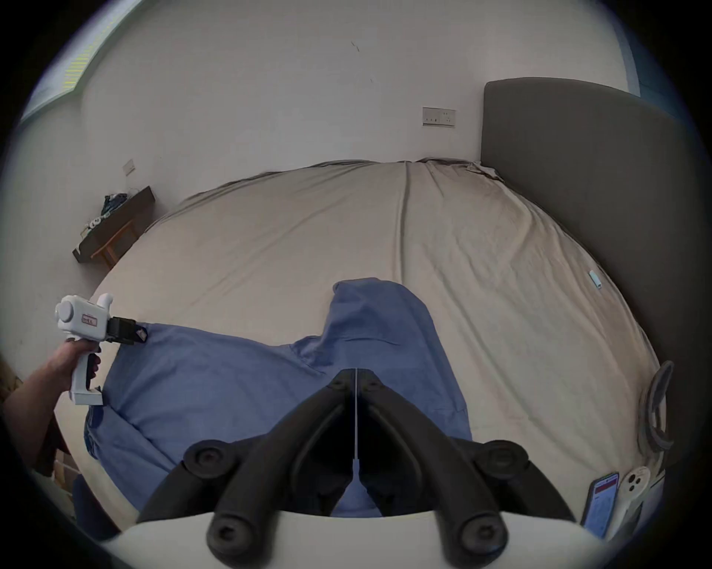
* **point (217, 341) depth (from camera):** 0.283 m
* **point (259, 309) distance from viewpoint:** 0.325 m
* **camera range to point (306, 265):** 0.397 m
